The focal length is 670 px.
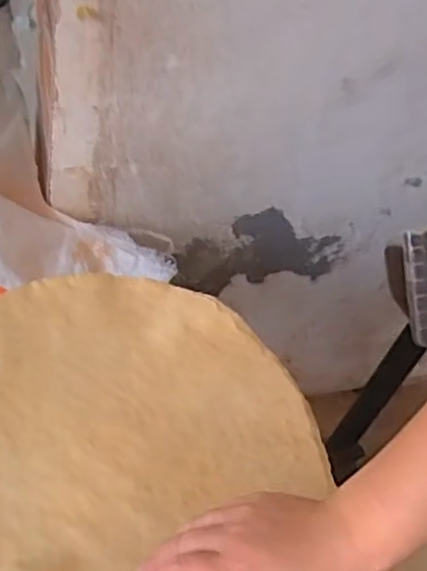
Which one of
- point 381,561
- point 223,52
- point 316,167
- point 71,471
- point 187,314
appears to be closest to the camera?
point 381,561

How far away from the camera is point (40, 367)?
1.924 feet

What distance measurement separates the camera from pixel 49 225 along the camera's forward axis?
32.06 inches

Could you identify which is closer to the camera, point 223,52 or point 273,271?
point 223,52

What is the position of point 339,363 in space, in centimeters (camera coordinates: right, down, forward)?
(24.0, 15.1, 138.7)

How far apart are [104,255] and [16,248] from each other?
130 mm

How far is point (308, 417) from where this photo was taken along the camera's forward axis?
2.011 feet

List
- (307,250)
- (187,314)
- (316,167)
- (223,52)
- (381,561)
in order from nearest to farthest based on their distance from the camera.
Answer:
(381,561), (187,314), (223,52), (316,167), (307,250)

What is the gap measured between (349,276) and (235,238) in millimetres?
265

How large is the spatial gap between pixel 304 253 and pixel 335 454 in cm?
39.6

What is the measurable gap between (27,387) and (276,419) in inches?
8.54

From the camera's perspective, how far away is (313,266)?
1107 millimetres

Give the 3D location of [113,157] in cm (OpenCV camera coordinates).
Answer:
(-12.5, -16.1, 82.1)

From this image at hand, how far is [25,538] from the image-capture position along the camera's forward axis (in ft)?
1.614

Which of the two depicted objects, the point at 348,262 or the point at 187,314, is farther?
the point at 348,262

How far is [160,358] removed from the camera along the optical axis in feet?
2.024

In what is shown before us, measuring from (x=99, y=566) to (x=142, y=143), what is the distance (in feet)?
1.657

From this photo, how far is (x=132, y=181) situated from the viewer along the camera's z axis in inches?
33.80

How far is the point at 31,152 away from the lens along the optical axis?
96.3cm

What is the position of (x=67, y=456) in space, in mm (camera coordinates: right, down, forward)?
(-118, 136, 534)

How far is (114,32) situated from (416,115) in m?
0.431

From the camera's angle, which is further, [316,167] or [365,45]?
[316,167]

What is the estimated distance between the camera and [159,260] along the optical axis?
84.1cm
